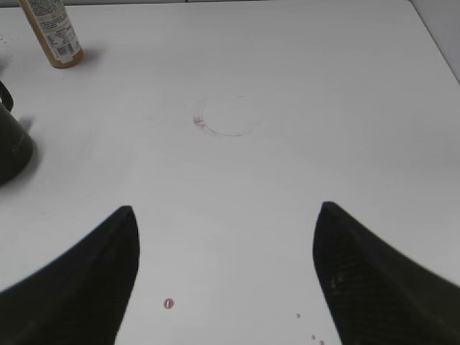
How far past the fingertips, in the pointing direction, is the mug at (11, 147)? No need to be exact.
About 26 centimeters along the axis.

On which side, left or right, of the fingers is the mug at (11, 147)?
Pretty sure it's left.

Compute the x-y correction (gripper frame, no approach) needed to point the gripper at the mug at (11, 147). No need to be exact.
The gripper should go 23 centimeters to the left and 7 centimeters down.

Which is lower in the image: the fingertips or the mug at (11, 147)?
The fingertips are lower in the image.

